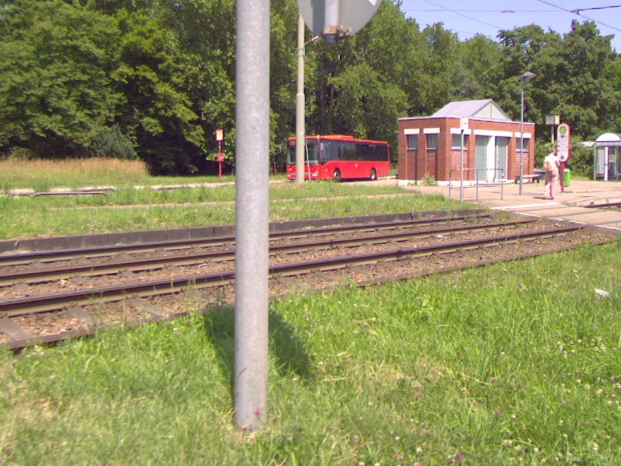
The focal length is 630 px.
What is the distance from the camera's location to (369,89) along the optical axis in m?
67.2

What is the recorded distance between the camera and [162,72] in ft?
149

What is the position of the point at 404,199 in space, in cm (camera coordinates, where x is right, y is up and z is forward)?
(246, 85, 1650)

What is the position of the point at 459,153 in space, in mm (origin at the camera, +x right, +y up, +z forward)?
(7416, 3835, 31024)

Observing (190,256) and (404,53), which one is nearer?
(190,256)

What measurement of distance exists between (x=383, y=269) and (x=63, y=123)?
37.3 metres

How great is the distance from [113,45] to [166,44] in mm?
4096

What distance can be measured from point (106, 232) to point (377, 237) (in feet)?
15.7

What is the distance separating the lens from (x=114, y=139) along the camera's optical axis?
40979 mm

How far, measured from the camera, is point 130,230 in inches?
425

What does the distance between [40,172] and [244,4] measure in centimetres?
2840

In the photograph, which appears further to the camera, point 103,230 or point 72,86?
point 72,86

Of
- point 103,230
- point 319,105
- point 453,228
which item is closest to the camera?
point 103,230

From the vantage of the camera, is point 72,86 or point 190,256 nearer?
point 190,256

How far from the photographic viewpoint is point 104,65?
46.6 m

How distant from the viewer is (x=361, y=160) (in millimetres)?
45162

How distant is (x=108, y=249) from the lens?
9771 millimetres

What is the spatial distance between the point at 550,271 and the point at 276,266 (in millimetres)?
3355

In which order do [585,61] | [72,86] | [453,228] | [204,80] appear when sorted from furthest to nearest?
[585,61], [204,80], [72,86], [453,228]

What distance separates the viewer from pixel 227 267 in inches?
300

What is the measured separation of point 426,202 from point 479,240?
579cm

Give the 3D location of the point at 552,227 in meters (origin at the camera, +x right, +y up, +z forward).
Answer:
(4.93, 0.13, 12.89)

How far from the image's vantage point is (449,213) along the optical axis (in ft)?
54.9
